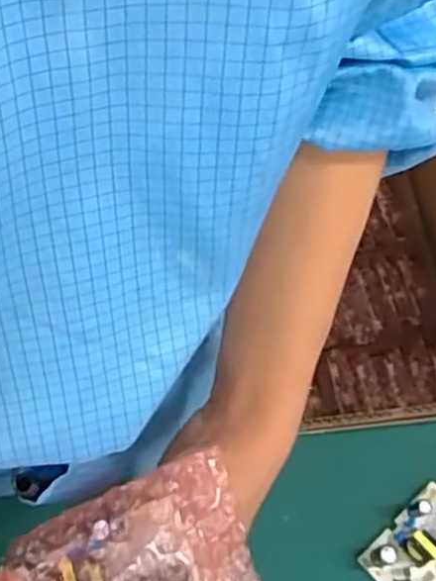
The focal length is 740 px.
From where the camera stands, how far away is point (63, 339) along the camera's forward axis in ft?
0.846

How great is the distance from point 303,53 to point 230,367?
0.205m

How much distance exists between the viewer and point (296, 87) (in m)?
0.210

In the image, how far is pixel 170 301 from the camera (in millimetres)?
270

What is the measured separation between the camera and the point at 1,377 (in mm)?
260

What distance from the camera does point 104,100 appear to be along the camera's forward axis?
8.22 inches

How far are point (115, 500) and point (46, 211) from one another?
153 millimetres

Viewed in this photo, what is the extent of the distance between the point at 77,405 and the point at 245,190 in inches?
4.05

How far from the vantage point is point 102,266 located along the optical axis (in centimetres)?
24.7

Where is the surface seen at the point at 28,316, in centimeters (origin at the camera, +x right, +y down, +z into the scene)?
(-6.5, 0.9, 24.9)

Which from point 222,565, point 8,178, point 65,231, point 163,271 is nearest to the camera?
point 8,178

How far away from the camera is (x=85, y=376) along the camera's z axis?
0.268 metres

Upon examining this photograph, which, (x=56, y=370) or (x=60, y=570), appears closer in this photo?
(x=56, y=370)

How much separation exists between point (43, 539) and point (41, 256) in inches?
5.95

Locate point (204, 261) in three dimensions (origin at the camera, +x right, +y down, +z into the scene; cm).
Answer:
(-0.5, -1.0, 25.9)

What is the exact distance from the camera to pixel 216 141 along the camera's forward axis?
220 millimetres

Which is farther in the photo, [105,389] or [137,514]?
[137,514]

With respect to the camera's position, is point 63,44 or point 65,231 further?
point 65,231

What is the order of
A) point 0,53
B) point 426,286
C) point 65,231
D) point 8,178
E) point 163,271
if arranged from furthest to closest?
point 426,286, point 163,271, point 65,231, point 8,178, point 0,53

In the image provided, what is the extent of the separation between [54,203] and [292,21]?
0.090 meters

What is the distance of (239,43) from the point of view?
0.197m

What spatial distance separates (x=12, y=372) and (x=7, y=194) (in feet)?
0.245

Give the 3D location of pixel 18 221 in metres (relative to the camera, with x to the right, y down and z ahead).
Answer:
(-0.062, -0.021, 0.224)
